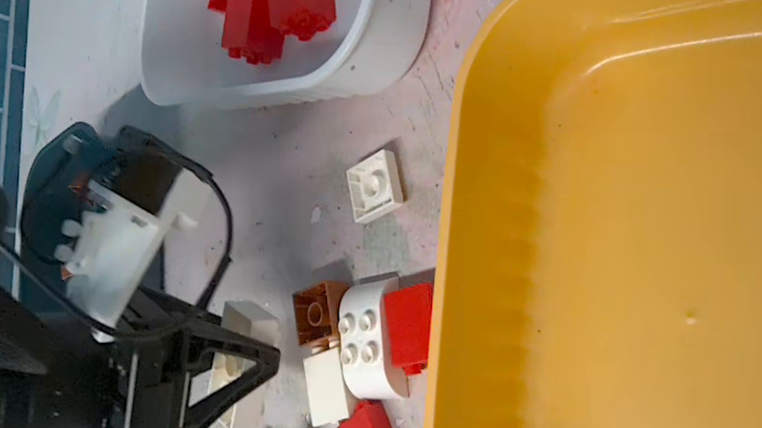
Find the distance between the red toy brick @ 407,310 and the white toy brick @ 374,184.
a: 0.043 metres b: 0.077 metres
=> b: 0.077 metres
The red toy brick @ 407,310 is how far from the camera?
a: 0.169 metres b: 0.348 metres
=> b: 0.348 metres
